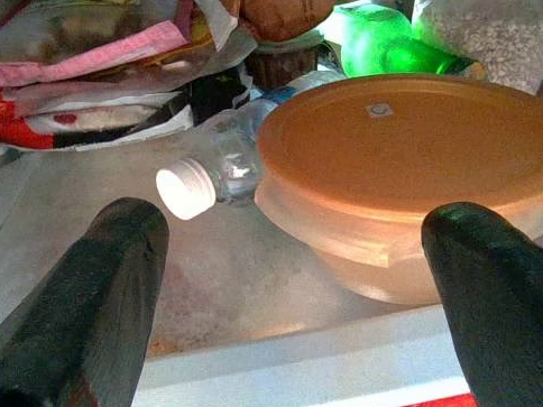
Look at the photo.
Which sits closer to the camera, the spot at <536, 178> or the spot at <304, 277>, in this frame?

spot at <536, 178>

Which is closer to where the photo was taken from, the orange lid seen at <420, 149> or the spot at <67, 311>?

spot at <67, 311>

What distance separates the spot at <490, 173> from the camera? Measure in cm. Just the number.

16.8

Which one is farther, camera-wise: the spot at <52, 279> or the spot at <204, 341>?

spot at <204, 341>

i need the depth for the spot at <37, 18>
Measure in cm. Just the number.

36.0

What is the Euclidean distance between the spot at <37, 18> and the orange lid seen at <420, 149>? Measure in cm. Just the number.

32.5

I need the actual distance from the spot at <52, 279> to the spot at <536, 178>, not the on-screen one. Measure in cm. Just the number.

15.7

